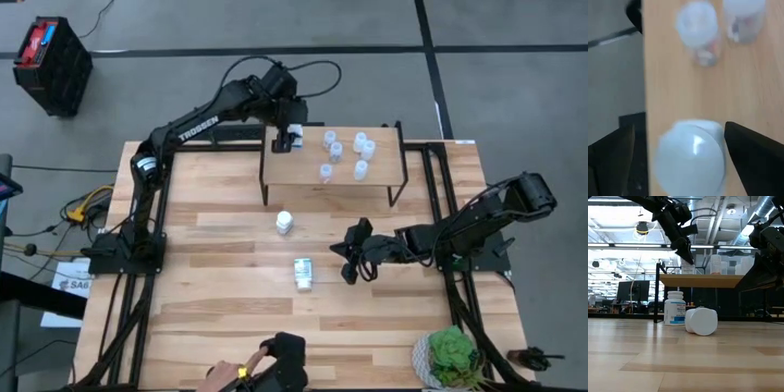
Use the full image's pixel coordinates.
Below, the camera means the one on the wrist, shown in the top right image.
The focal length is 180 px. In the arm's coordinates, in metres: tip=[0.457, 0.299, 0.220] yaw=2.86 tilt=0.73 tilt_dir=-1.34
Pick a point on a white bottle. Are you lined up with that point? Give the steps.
White bottle: pixel (691, 157)
Going straight down, the gripper lands at: (679, 130)
Gap right in the image ~ 0.010 m
Gap up in the image ~ -0.015 m
Image right, in the arm's axes = (cos(yaw), sin(yaw)) = (cos(2.86), sin(2.86)) = (-0.961, 0.278)
Image up, in the arm's axes = (-sin(yaw), cos(yaw)) = (-0.278, -0.961)
Move = gap right * image right + gap up * image up = 0.010 * (-0.961, 0.278) + (-0.015) * (-0.278, -0.961) = (-0.005, 0.017) m
New position = tip + move = (0.457, 0.299) + (-0.005, 0.017) = (0.452, 0.316) m
Distance to move = sqrt((-0.005)**2 + 0.017**2) = 0.018 m
Lined up (within 0.02 m)? 0.018 < 0.02, so yes
